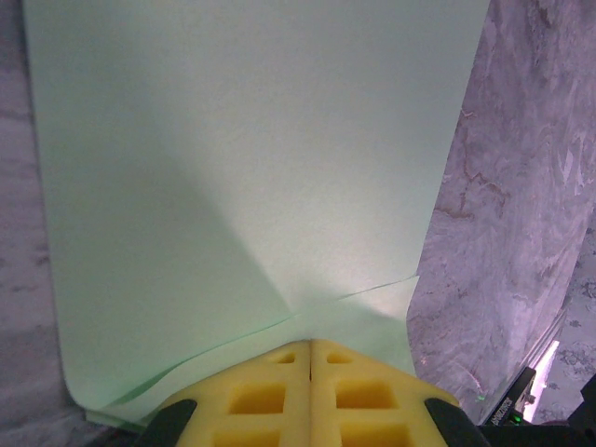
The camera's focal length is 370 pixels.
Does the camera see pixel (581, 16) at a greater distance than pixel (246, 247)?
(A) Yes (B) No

A

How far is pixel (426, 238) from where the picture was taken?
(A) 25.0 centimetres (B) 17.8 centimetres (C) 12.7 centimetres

C

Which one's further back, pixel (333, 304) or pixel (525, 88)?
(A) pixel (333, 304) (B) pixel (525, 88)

B

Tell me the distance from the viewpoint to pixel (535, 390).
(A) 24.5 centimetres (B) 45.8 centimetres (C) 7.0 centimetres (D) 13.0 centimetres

B

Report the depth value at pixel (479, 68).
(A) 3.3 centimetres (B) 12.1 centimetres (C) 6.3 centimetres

B

